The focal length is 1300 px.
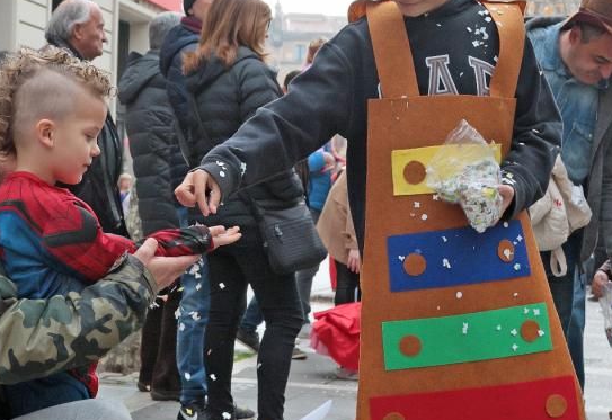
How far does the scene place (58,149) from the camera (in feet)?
9.30

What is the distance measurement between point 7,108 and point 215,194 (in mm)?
541

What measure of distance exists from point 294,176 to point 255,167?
2.28 meters

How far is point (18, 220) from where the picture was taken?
2.72 metres

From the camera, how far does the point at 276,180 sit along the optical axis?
5484 millimetres

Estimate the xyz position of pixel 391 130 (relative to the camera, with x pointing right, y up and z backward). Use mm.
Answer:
(217, 203, -3339)

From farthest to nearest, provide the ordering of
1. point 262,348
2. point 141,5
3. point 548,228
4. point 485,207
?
point 141,5 > point 262,348 > point 548,228 > point 485,207

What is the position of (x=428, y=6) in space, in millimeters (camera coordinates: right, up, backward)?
(318, 529, -3422)

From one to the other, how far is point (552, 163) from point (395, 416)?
79 cm

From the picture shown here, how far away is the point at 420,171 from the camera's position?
131 inches

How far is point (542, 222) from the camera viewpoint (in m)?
4.62

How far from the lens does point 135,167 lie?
6.67 metres

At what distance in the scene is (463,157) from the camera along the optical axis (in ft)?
10.7

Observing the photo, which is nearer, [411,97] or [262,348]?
[411,97]

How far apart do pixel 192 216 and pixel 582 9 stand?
2.20m

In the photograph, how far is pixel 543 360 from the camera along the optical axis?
334 centimetres

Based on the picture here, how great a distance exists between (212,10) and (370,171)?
7.97ft

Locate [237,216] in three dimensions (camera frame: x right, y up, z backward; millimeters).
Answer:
(-287, -28, -5435)

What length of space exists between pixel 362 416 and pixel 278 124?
787 millimetres

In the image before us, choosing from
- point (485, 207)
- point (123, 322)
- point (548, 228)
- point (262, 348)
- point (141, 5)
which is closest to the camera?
point (123, 322)

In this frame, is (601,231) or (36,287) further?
(601,231)

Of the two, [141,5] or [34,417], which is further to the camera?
[141,5]

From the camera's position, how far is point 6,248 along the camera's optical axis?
2.73 m
